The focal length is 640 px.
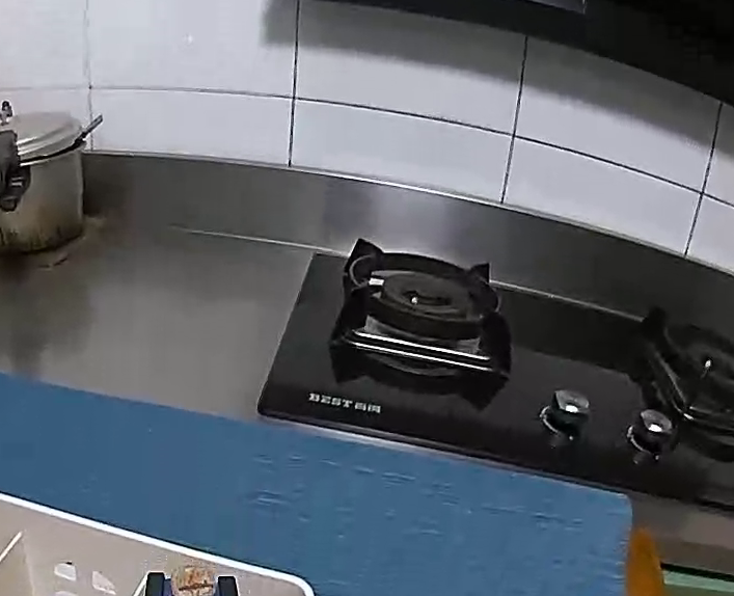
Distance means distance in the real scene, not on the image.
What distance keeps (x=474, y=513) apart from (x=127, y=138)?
0.81 m

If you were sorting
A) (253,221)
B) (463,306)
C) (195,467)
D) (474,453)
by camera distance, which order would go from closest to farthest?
(195,467) < (474,453) < (463,306) < (253,221)

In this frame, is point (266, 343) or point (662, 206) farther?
point (662, 206)

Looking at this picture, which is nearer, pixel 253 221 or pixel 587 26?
pixel 587 26

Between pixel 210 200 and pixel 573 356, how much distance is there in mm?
584

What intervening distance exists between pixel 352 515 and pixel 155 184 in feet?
2.34

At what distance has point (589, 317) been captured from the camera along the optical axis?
0.95 m

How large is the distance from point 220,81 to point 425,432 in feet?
2.04

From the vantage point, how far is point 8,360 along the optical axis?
591 millimetres

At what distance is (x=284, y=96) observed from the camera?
0.93m

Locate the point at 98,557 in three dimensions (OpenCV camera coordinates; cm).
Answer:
(-10.6, 10.3, 22.5)

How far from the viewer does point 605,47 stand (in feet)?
2.67

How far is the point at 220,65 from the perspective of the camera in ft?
3.01

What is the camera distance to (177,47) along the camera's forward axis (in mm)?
904

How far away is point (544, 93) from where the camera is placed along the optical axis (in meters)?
0.91

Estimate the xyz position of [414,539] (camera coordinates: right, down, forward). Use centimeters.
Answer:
(3.9, 16.5, 42.8)

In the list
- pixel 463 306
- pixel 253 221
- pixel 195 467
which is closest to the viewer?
pixel 195 467

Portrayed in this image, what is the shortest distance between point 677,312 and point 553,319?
0.851 feet

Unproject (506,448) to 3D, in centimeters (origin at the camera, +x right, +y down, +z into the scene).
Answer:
(14.0, 13.8, 60.5)

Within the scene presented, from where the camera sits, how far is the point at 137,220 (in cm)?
100.0

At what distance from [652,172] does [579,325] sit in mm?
278

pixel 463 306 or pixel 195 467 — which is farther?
pixel 463 306

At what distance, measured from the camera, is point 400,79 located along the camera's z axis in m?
0.91
